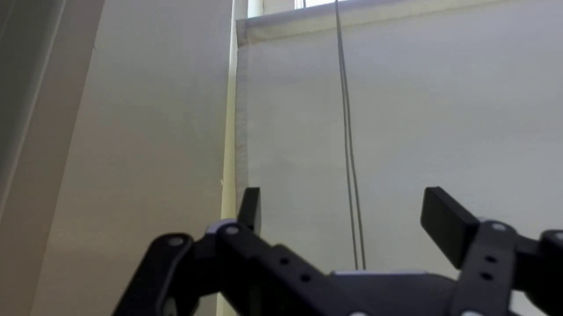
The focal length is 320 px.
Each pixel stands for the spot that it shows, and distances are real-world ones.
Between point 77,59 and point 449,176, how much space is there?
1.164 ft

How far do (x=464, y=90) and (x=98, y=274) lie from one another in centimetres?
27.7

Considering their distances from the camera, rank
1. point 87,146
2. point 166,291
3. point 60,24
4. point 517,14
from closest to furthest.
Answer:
point 166,291 → point 517,14 → point 87,146 → point 60,24

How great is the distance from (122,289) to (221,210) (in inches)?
3.43

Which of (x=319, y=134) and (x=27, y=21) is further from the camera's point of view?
(x=27, y=21)

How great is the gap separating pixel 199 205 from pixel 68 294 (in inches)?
4.40

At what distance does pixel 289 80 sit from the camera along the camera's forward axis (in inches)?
9.01

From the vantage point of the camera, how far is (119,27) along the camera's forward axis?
1.042ft

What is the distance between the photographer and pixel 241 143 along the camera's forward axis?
0.732 feet

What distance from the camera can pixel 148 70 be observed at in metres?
0.289

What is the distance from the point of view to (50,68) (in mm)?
339

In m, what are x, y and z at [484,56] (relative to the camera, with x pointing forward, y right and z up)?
(0.204, 0.126, 0.065)

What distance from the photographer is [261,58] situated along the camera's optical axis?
0.239 meters

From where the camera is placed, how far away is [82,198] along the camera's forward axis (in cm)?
25.5

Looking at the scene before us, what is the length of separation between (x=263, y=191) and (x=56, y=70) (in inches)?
10.93

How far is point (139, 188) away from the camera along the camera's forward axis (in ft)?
0.816

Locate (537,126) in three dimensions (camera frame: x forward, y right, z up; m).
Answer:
(0.186, 0.146, 0.019)

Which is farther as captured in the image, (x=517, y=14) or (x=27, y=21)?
(x=27, y=21)

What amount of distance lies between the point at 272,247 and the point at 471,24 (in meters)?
0.205

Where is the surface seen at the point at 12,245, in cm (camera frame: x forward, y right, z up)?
(27.5, -23.1, -7.3)

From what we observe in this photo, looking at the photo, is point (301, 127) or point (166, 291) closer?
point (166, 291)

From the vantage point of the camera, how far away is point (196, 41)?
0.290 metres

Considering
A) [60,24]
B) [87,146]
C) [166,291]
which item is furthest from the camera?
[60,24]
